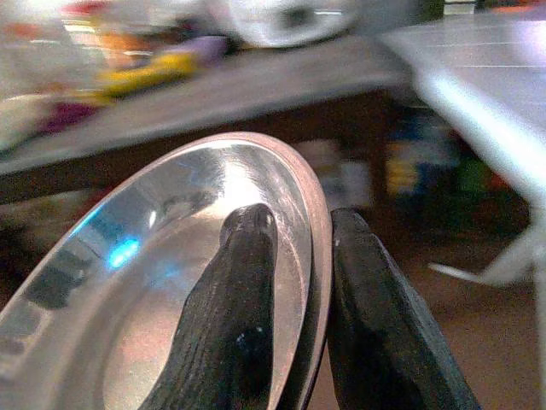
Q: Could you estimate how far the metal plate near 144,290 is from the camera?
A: 7.2 inches.
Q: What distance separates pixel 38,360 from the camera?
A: 6.6 inches.
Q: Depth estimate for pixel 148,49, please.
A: 39.1 inches.
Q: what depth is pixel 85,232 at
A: 7.4 inches.
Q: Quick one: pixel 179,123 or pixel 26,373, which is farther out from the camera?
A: Pixel 179,123.
